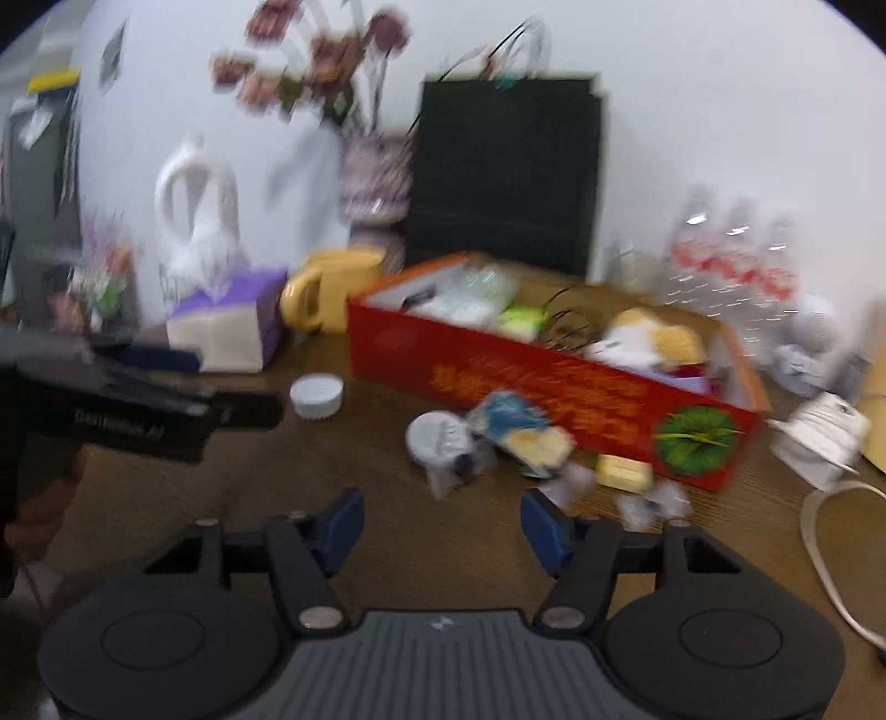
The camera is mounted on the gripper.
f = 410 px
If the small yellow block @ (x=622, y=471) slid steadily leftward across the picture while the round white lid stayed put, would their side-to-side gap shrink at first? yes
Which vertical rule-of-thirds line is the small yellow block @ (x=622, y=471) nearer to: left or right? right
